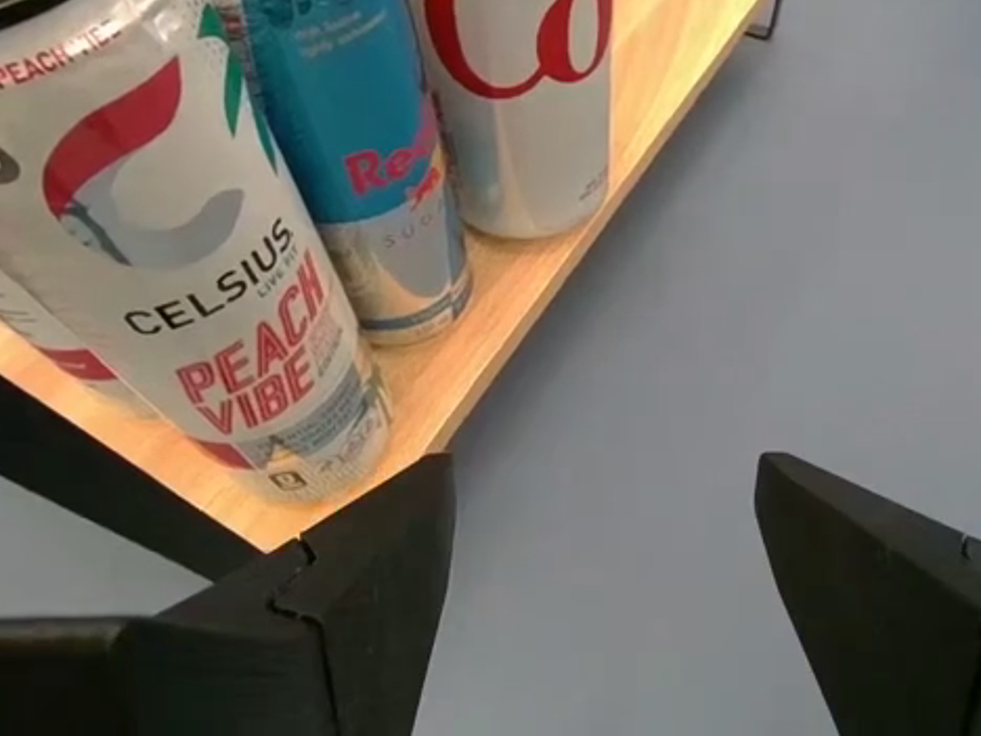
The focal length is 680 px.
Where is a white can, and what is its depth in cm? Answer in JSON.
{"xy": [63, 124], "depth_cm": 9.6}
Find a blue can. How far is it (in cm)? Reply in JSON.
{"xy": [353, 120], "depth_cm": 16.2}
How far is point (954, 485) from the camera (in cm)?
24.9
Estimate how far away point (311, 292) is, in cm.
15.4
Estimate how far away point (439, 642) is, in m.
0.23
